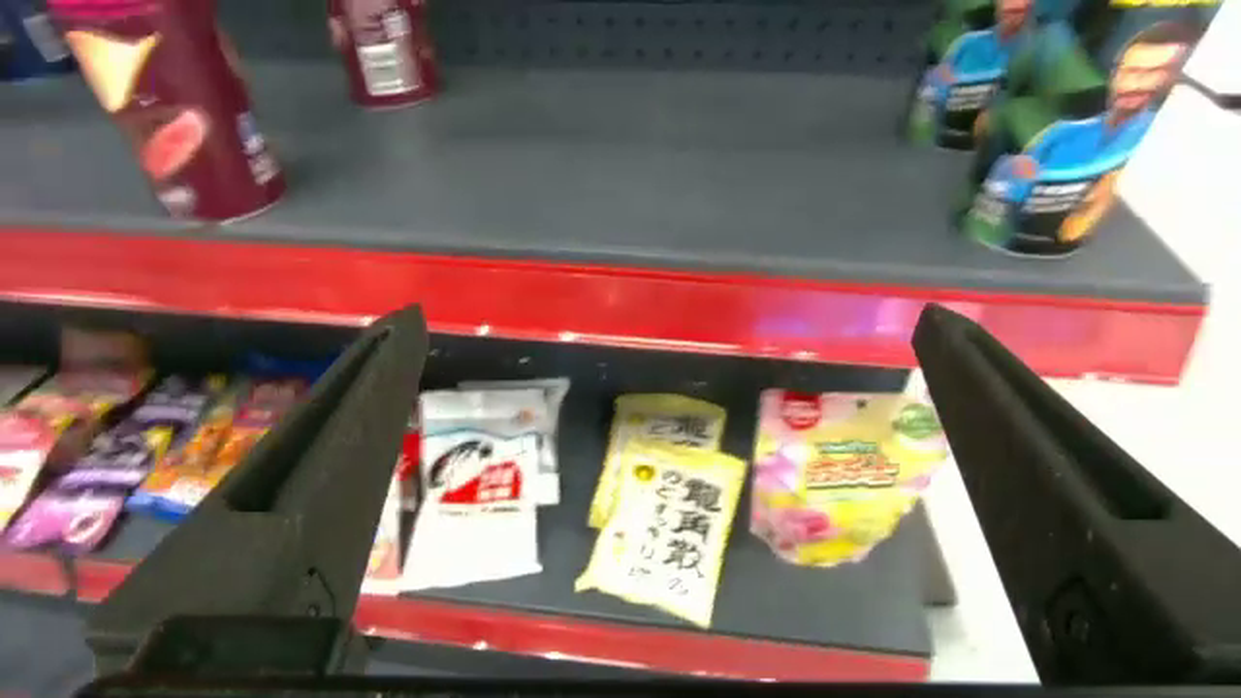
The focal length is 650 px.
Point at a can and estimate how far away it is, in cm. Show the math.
Location: (148, 45)
Endpoints: (119, 125), (237, 62)
Span in the image = √((237 - 119)² + (125 - 62)²) = 134 px
Physical span ≈ 6.5 cm
Distance = focal length × physical span / span in the image = 650 × 6.5 / 134 = 31.5 cm
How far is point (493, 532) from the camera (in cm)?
66.6
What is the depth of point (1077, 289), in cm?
30.9
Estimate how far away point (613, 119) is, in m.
0.474
